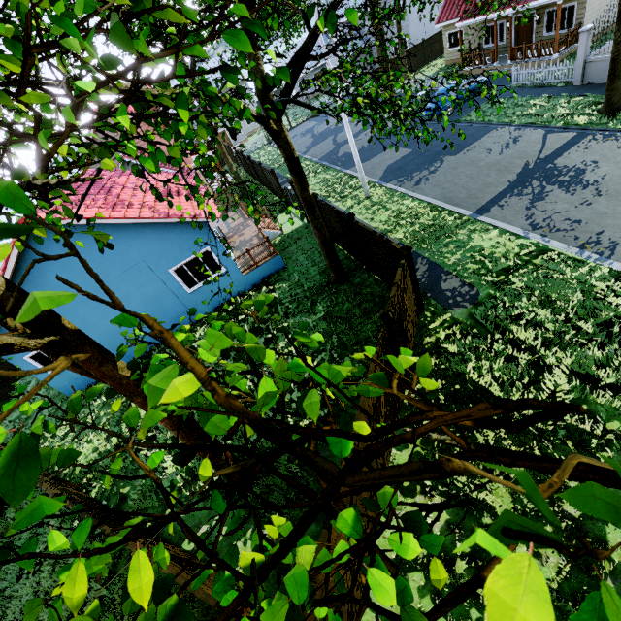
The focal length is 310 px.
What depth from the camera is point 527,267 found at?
388 inches

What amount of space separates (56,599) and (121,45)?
2464 millimetres

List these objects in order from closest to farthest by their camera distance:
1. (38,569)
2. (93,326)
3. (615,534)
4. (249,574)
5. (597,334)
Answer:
(249,574), (615,534), (597,334), (38,569), (93,326)

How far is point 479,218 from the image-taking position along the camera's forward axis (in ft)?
40.7

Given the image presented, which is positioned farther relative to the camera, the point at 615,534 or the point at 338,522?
the point at 615,534

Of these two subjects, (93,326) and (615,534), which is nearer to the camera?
(615,534)

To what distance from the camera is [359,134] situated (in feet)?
85.8

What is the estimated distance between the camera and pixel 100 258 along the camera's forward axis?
480 inches

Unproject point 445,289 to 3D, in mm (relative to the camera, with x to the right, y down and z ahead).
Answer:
(4567, -704, 10477)

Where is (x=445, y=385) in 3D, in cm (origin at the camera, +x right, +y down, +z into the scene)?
(350, 195, 804)

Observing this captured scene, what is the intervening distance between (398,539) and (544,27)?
31307 millimetres

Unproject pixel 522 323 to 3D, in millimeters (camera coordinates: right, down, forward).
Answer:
(5793, 358, 8484)

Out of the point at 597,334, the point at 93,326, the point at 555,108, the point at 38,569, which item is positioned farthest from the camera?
the point at 555,108

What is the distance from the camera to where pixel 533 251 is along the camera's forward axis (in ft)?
33.6

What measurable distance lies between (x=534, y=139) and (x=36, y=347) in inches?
788

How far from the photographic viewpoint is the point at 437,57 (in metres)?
33.0

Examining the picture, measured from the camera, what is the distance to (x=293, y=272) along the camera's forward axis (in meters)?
14.8

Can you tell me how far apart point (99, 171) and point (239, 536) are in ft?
27.0

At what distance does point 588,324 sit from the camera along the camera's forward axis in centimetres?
779

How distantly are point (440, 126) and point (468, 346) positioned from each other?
18323 millimetres

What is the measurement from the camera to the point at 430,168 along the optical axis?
671 inches

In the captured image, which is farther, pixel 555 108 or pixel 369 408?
pixel 555 108

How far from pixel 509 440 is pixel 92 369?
26.9 ft
